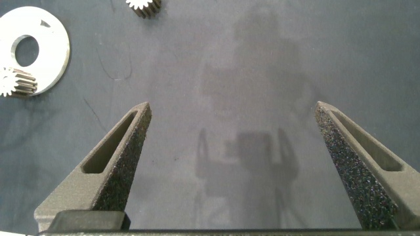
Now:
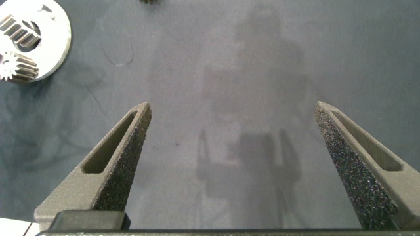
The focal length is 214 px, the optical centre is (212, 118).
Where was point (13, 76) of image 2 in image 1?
[12, 92]
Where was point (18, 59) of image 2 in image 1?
[16, 75]
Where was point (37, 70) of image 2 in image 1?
[35, 84]
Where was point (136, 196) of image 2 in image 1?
[135, 210]
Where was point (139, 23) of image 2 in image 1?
[137, 38]
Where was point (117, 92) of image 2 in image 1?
[116, 106]
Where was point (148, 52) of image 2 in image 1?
[147, 67]
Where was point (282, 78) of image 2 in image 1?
[279, 93]
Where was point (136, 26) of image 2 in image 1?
[135, 41]
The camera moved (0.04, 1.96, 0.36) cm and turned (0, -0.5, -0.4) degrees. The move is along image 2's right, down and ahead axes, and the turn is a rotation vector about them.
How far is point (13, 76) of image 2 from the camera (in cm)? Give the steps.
Match in image 1: (12, 92)
Lens distortion: small
Corrected for the turn = (12, 92) rotated by (0, 0.5, 0.4) degrees = (16, 91)
Parallax in y = 91 - 76 = 15 px
Pixels from centre = 91 - 118 = -27 px
Depth = (focal length · move down - pixels from centre · move ahead) / parallax = (214 · 1.96 - (-27) · 0.36) / 15 = (419.44 - (-9.72)) / 15 = 429.16 / 15 = 28.6 cm
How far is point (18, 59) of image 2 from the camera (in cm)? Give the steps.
Match in image 1: (16, 75)
Lens distortion: small
Corrected for the turn = (16, 75) rotated by (0, 0.5, 0.4) degrees = (20, 74)
Parallax in y = 74 - 59 = 15 px
Pixels from centre = 74 - 118 = -44 px
Depth = (focal length · move down - pixels from centre · move ahead) / parallax = (214 · 1.96 - (-44) · 0.36) / 15 = (419.44 - (-15.84)) / 15 = 435.28 / 15 = 29.0 cm
